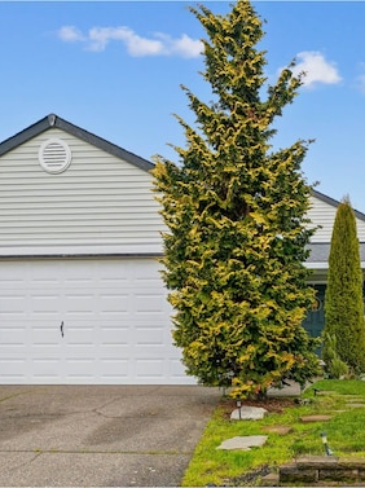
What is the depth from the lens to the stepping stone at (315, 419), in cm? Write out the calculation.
Opposite edges: (300, 419), (331, 418)
Physical span across the line of sight ≈ 35.8 cm
Apparent span = √((331 − 300)² + (419 − 418)²) = 31 px
Focal length ≈ 530 px
Depth = focal length × physical span / apparent span = 530 × 35.8 / 31 = 612.1 cm
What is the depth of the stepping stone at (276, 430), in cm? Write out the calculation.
Opposite edges: (264, 430), (293, 430)
Physical span across the line of sight ≈ 31.8 cm
Apparent span = 293 − 264 = 29 px
Depth = focal length × physical span / apparent span = 530 × 31.8 / 29 = 581.2 cm
